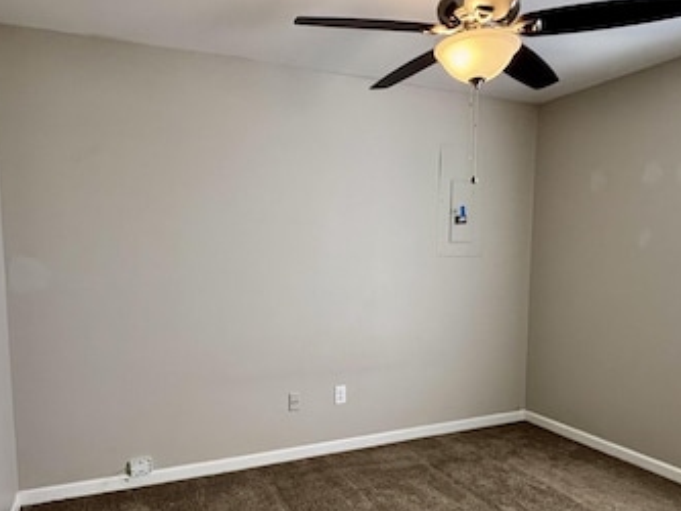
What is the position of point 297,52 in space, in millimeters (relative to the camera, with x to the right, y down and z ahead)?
(-240, -1125, 3128)

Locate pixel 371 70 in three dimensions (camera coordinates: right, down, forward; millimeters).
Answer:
(194, -1126, 3432)

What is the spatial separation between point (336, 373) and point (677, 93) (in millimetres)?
2670

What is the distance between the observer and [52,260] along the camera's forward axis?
281cm

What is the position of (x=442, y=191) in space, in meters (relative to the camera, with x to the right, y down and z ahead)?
(0.73, -0.43, 3.84)

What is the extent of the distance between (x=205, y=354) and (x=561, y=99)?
3.11 m

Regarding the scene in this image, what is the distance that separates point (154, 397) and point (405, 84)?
8.45ft

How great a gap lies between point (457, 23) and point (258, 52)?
154cm

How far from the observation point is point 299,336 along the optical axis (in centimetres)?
339

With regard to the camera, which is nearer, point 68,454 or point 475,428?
point 68,454

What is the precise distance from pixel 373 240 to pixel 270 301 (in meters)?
0.82

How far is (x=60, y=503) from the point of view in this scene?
2.76 metres

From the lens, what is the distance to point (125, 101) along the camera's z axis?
296 cm

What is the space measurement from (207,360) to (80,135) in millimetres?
1403

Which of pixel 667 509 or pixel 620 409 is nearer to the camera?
pixel 667 509

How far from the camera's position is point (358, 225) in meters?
3.56

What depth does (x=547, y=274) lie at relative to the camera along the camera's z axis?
407cm

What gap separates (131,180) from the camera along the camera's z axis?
297 cm

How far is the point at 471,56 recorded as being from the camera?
1903 mm

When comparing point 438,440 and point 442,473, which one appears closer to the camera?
point 442,473

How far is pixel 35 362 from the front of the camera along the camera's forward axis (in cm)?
277
